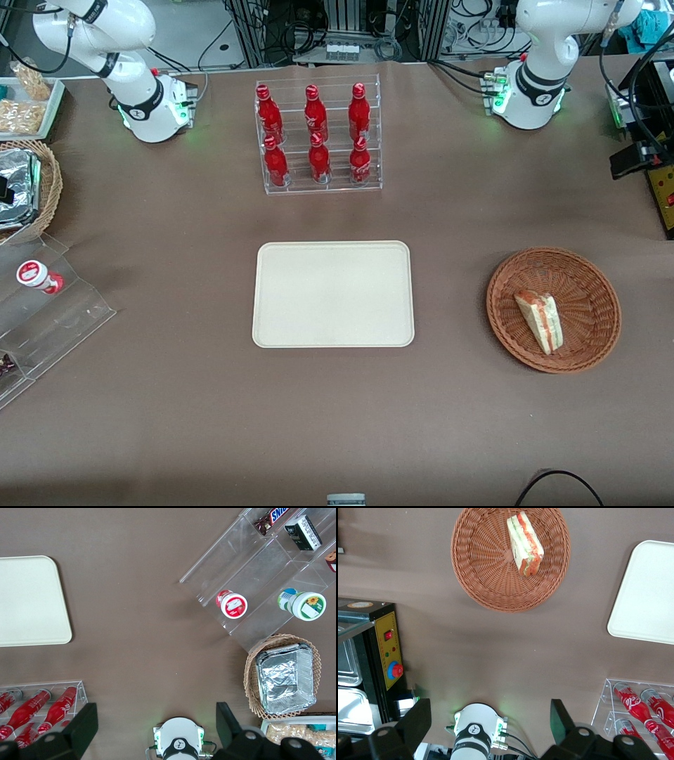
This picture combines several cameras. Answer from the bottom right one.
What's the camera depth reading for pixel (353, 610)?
The distance between the lens and pixel (353, 610) is 51.7 cm.

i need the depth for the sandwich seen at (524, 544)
From the viewpoint of this photo, the sandwich seen at (524, 544) is 44.4 cm away.

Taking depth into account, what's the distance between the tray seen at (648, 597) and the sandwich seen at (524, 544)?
The real-world distance between the tray seen at (648, 597) and the sandwich seen at (524, 544) is approximately 39.0 cm.

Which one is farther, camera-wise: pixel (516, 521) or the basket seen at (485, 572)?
Of pixel (516, 521) and the basket seen at (485, 572), the camera is farther from the basket seen at (485, 572).

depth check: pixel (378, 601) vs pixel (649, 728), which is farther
Out of pixel (378, 601) and pixel (649, 728), the one further from the camera is pixel (378, 601).

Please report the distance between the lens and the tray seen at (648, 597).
Seen from the camera, the tray seen at (648, 597) lies at a depth of 56.7 cm.

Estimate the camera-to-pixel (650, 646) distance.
In this image, the depth of pixel (650, 646) is roughly 62.4 cm.

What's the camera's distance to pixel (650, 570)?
Pixel (650, 570) sits 54.0 cm from the camera.

